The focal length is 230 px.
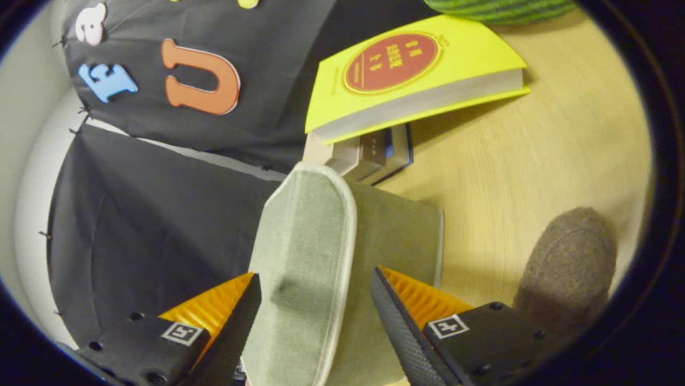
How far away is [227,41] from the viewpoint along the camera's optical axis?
0.41 m

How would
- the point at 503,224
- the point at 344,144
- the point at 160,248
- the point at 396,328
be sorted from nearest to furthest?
the point at 396,328 → the point at 503,224 → the point at 344,144 → the point at 160,248

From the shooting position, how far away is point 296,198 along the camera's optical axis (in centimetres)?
15.9

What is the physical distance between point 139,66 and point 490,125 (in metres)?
1.02

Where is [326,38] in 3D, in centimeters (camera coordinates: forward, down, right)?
(40.9, -40.1, -2.3)

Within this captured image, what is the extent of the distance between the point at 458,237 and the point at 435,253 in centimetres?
3.5

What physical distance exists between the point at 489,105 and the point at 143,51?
0.94 m

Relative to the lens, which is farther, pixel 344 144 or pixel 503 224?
pixel 344 144

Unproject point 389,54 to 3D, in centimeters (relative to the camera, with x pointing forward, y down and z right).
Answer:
(24.1, -20.2, 6.9)

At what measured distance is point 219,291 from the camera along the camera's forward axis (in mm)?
105

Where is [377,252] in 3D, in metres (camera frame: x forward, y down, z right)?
(0.176, 0.055, 0.029)

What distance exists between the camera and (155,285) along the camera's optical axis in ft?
2.29

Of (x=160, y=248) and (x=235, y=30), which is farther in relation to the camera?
(x=160, y=248)

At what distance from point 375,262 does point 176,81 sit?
2.798 ft

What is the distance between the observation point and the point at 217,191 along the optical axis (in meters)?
0.92

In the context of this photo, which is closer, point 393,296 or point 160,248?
point 393,296

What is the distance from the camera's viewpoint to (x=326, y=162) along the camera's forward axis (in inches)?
12.23

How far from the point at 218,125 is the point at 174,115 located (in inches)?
8.92

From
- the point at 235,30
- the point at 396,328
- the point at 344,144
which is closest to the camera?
the point at 396,328

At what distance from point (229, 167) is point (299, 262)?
98.2cm

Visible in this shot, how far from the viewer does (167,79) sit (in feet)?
1.72

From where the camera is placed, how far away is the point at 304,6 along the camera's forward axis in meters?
0.32

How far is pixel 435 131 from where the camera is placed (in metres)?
0.30
